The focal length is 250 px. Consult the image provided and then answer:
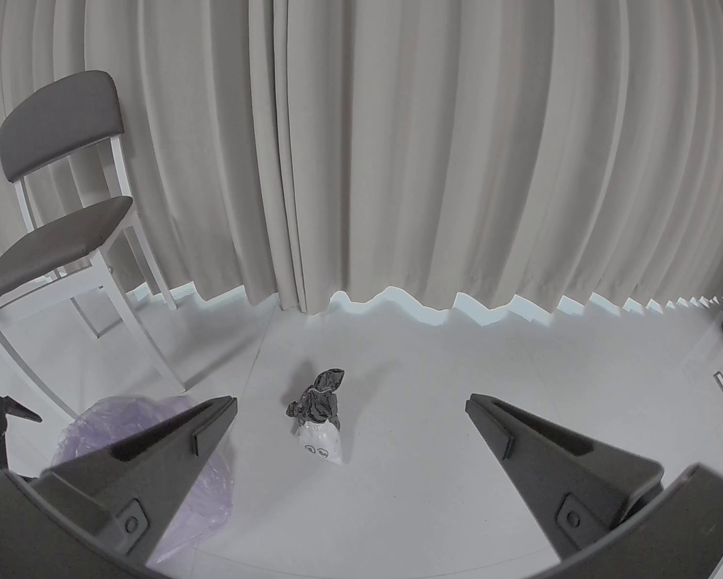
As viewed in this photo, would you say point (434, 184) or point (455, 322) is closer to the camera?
point (434, 184)

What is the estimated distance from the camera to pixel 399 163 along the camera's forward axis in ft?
1.853

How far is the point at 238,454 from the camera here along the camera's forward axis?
0.435 metres

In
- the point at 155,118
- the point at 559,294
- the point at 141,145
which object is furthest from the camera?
the point at 559,294

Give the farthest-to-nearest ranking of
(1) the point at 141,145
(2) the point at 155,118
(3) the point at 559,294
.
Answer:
1. (3) the point at 559,294
2. (1) the point at 141,145
3. (2) the point at 155,118

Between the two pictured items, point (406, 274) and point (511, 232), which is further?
point (406, 274)

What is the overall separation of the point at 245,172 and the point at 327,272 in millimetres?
357

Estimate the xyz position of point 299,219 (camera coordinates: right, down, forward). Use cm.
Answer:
(-14.8, -16.9, 57.5)

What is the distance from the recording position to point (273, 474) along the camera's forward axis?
414mm

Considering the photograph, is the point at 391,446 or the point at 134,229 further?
the point at 134,229

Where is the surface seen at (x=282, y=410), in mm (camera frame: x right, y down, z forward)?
(-179, 281, 530)

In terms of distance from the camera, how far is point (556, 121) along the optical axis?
1.396 ft

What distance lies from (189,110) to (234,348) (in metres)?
0.658

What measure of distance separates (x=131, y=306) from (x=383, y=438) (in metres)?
0.583

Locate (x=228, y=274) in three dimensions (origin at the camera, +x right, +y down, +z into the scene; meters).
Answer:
(-0.461, -0.049, 0.794)

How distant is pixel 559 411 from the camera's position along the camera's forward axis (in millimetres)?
510

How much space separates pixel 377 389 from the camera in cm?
58.9

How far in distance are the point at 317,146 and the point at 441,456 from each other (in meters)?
0.714

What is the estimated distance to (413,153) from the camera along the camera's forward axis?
21.68 inches

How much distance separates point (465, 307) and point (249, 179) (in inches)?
30.85

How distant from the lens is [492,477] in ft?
1.348

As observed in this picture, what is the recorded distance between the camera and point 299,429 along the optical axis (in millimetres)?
447

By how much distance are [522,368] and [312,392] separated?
583mm
